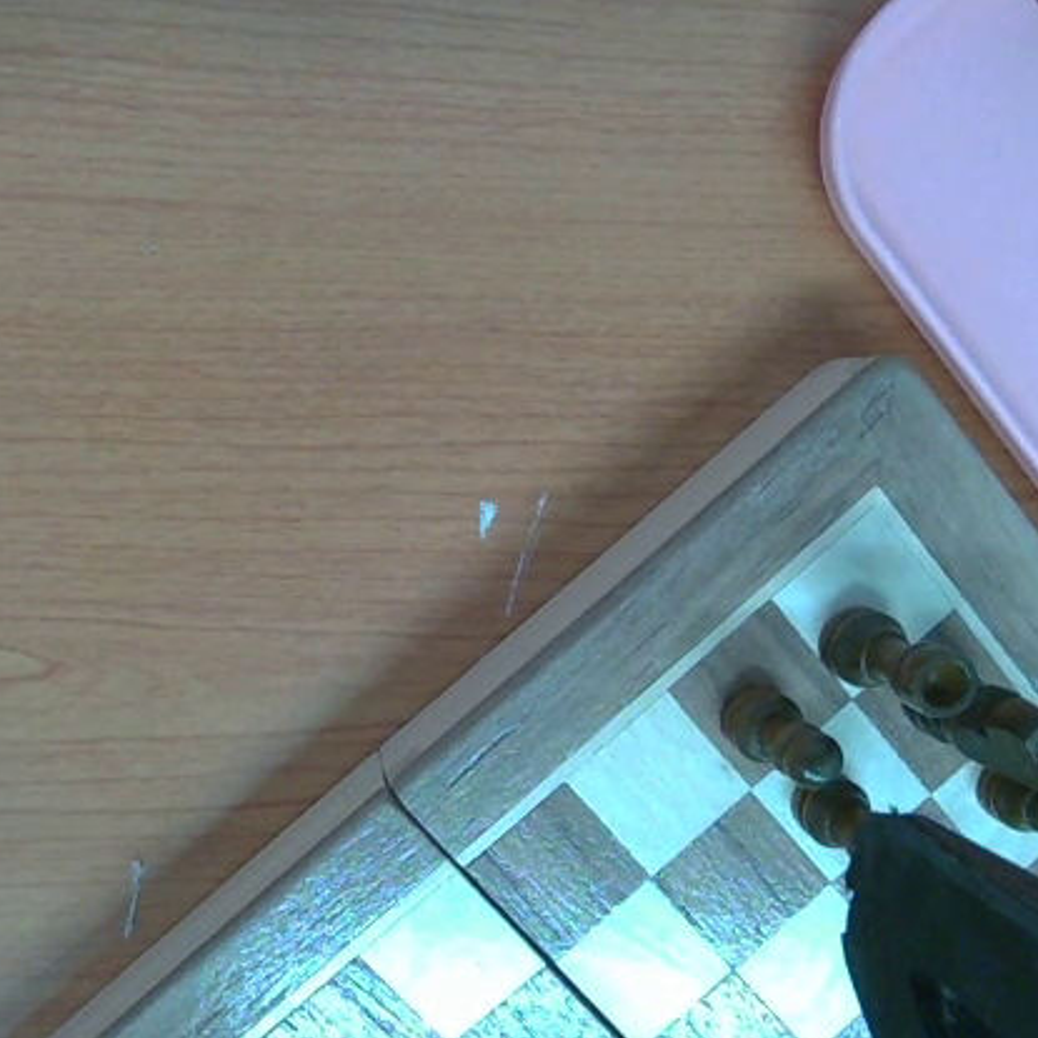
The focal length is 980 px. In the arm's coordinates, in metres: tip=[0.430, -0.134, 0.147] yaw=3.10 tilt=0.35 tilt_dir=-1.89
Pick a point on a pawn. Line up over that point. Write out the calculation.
Pawn: pixel (764, 724)
Going straight down, the gripper lands at: (341, 613)
Offset right in the picture: about 0.085 m
Offset up in the picture: about -0.017 m
Picture right, in the arm's axes = (cos(yaw), sin(yaw)) = (cos(3.10), sin(3.10)) = (-0.999, 0.042)
Picture up, in the arm's axes = (-sin(yaw), cos(yaw)) = (-0.042, -0.999)
Move = offset right * picture right + offset up * picture up = 0.085 * (-0.999, 0.042) + (-0.017) * (-0.042, -0.999) = (-0.084, 0.021) m
Goal = tip + move = (0.430, -0.134) + (-0.084, 0.021) = (0.346, -0.113) m
Distance to move = sqrt((-0.084)^2 + 0.021^2) = 0.087 m
Already lined up (within 0.02 m)? 0.087 >= 0.02, so no
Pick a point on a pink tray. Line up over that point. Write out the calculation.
Pink tray: pixel (1009, 148)
Going straight down, the gripper lands at: (341, 613)
Offset right in the picture: about 0.155 m
Offset up in the picture: about 0.107 m
Picture right, in the arm's axes = (cos(yaw), sin(yaw)) = (cos(3.10), sin(3.10)) = (-0.999, 0.042)
Picture up, in the arm's axes = (-sin(yaw), cos(yaw)) = (-0.042, -0.999)
Move = offset right * picture right + offset up * picture up = 0.155 * (-0.999, 0.042) + 0.107 * (-0.042, -0.999) = (-0.159, -0.100) m
Goal = tip + move = (0.430, -0.134) + (-0.159, -0.100) = (0.271, -0.234) m
Distance to move = sqrt((-0.159)^2 + (-0.100)^2) = 0.188 m
Already lined up (within 0.02 m)? 0.188 >= 0.02, so no
